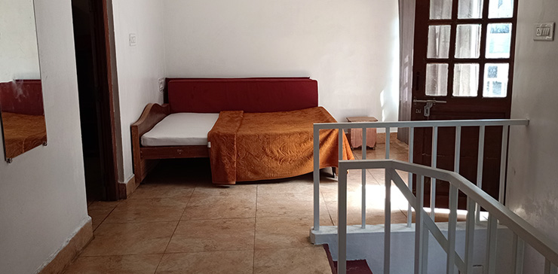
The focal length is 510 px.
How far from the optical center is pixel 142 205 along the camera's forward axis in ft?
13.8

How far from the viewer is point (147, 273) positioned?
9.80ft

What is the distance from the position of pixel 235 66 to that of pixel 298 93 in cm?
88

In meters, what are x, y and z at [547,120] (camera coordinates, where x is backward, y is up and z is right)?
(-3.07, 0.10, 1.63)

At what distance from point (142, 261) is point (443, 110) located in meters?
2.50

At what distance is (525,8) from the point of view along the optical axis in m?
3.35

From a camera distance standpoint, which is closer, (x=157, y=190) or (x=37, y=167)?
(x=37, y=167)

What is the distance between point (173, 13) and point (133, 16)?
1.41 m

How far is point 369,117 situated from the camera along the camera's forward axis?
639 centimetres

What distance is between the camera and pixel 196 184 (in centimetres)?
477

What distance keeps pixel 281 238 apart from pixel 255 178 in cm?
128

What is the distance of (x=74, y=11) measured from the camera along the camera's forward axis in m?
5.25

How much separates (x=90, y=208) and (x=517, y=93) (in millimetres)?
3349

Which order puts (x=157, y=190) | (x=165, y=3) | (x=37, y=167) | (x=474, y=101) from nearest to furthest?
(x=37, y=167) < (x=474, y=101) < (x=157, y=190) < (x=165, y=3)

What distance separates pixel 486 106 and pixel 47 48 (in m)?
3.09

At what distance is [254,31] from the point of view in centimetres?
622

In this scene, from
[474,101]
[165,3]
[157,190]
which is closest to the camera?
[474,101]

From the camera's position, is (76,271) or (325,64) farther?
(325,64)

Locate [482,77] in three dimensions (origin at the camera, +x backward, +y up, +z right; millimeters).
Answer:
(-3850, 457, 1549)

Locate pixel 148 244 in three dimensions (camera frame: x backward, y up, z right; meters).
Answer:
(-3.41, -0.73, -0.88)

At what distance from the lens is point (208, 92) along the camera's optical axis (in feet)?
19.7

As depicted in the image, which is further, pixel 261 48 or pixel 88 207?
pixel 261 48

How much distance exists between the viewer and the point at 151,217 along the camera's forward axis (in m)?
3.91
